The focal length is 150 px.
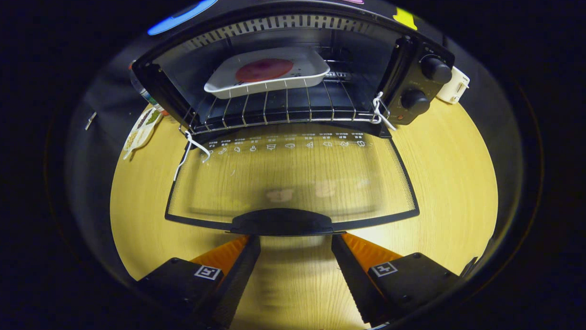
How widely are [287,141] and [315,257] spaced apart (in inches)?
7.11

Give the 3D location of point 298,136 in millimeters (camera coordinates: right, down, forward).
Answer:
(7, -49, 222)

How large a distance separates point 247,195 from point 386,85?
233mm

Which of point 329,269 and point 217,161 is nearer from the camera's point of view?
point 329,269

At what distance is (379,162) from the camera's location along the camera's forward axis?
18.7 centimetres

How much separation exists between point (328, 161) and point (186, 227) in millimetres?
240

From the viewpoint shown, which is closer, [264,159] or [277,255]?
[277,255]

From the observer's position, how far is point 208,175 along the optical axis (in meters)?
0.210

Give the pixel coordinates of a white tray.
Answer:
[316, 69]

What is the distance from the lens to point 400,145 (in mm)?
195

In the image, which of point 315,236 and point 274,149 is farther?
point 274,149

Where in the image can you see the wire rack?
[283,110]

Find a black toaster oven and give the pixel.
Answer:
(415, 84)

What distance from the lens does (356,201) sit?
0.549ft

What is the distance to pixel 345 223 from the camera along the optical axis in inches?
5.54

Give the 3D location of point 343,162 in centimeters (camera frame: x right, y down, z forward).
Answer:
(6.6, -0.4, 19.4)

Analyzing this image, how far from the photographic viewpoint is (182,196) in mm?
197

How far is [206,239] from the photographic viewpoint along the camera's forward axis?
0.164 metres

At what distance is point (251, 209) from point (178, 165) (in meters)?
0.185

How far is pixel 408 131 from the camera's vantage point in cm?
20.6

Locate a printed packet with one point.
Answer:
(142, 128)
